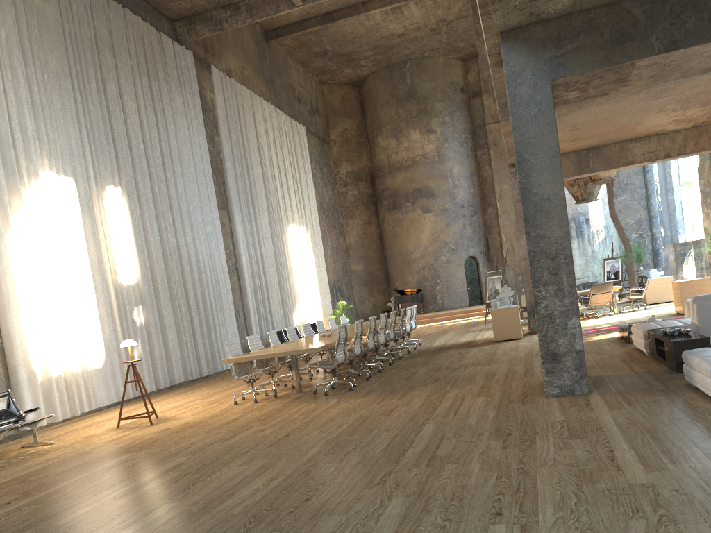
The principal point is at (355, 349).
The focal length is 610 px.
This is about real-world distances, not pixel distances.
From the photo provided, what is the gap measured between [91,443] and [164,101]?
9961 mm

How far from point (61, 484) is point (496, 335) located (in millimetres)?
9567

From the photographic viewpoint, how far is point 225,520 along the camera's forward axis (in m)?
4.13

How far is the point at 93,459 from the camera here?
7.00 meters

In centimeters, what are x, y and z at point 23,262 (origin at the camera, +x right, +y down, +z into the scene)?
(-553, -144, 1018)

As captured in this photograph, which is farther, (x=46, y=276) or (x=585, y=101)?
(x=46, y=276)

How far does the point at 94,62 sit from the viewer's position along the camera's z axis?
41.2 ft

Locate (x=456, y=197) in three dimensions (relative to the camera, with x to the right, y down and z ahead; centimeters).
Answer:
(456, -685, 2756)

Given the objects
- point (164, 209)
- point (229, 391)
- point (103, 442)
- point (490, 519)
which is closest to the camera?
point (490, 519)

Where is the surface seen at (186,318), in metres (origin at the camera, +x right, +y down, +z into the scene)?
(-4.06, -0.74, 14.66)

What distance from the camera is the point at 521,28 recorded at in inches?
245

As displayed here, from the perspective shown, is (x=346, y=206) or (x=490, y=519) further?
(x=346, y=206)

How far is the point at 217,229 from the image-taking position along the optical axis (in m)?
16.7

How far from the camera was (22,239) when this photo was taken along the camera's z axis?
33.4 ft

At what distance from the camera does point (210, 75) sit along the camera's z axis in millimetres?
17786

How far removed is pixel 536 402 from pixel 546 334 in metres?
0.74

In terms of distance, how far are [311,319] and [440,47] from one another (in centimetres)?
1348

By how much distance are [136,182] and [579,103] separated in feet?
30.2

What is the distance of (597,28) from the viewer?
6.04 meters

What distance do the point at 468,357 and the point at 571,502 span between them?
7.97 meters

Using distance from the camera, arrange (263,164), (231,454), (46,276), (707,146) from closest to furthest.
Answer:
1. (231,454)
2. (46,276)
3. (707,146)
4. (263,164)

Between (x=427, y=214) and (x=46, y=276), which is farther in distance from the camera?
(x=427, y=214)

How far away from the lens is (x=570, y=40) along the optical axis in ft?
20.1
